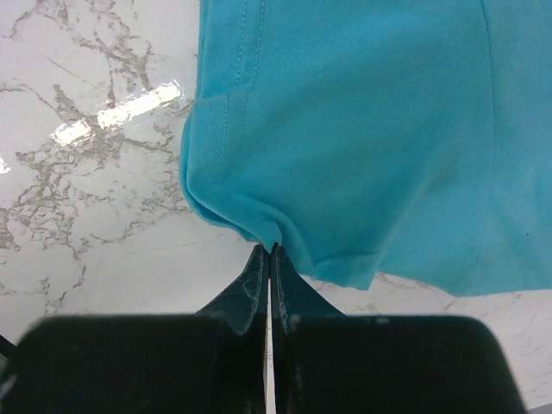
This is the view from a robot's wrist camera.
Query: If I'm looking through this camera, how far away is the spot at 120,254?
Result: 169 mm
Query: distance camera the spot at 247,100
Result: 135 mm
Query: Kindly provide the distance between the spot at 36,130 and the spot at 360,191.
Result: 141 mm
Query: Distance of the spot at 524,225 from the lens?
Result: 181 mm
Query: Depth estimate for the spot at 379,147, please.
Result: 152 mm
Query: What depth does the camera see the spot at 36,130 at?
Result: 134 mm
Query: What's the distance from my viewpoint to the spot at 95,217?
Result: 157 mm
